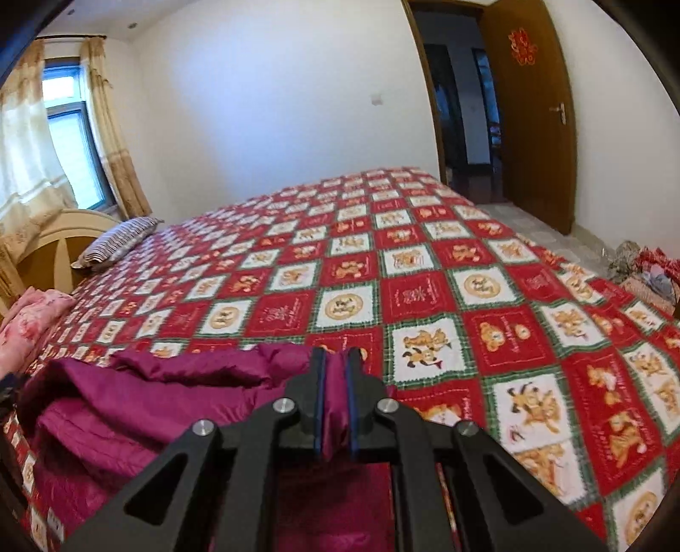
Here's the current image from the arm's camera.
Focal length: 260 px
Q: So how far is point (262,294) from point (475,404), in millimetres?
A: ~351 millimetres
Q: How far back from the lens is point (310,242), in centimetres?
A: ~56.5 centimetres
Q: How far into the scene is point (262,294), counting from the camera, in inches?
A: ~16.7 inches
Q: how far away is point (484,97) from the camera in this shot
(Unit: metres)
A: ~2.601 metres
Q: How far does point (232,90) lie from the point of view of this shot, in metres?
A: ~1.531 metres
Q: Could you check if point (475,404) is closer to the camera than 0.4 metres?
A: yes
